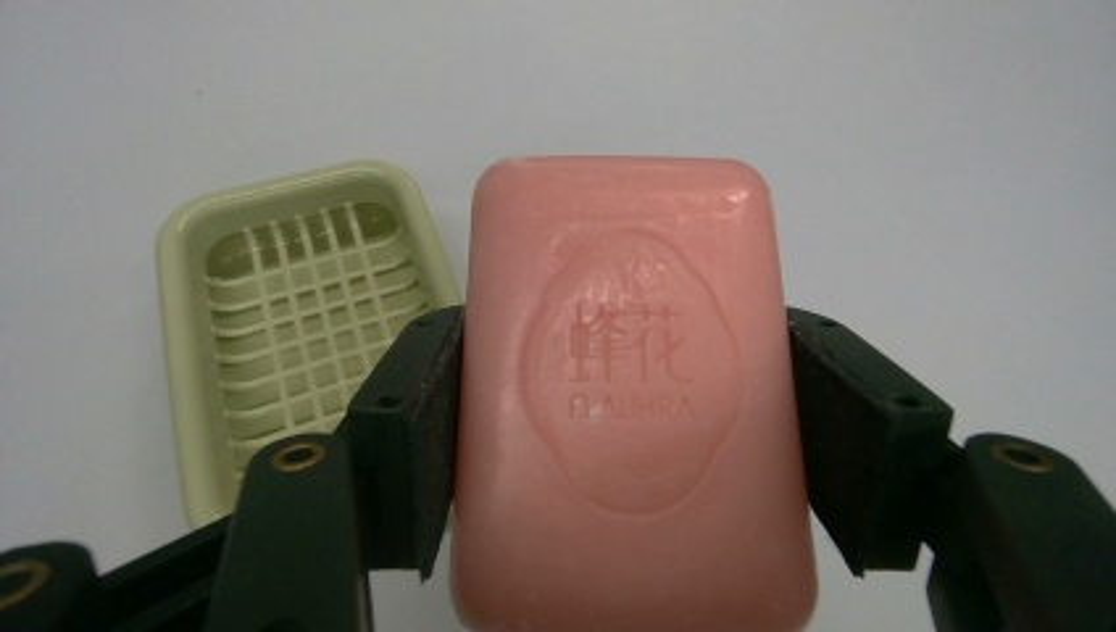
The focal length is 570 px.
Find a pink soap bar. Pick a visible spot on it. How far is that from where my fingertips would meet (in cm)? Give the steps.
Where the fingertips would meet: pixel (606, 354), depth ≈ 11.4 cm
Pink soap bar: pixel (633, 522), depth ≈ 7.3 cm
Forward = object depth − fingertip depth = 7.3 − 11.4 = -4.1 cm
Right of the fingertips ≈ 0.0 cm
Down from the fingertips ≈ 1.9 cm
Distance = √(forward² + right² + down²) = √((-4.1)² + 0.0² + 1.9²) = 4.5 cm
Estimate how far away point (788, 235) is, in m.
0.246
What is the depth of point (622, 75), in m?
0.285
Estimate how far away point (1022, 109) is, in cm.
30.2
